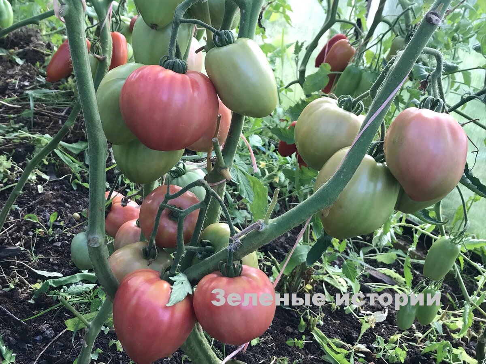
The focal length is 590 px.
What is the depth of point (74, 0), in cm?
48.0
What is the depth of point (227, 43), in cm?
52.3
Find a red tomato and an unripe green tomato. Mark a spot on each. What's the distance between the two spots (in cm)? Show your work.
Red tomato: at (167, 107), depth ≈ 50.0 cm
Unripe green tomato: at (359, 198), depth ≈ 52.2 cm
Offset across the image ≈ 18.4 cm
Depth offset = 52.2 - 50.0 = 2.2 cm
Total distance = sqrt(offset across the image^2 + depth offset^2) = sqrt(18.4^2 + 2.2^2) = 18.5 cm
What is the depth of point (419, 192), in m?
0.508
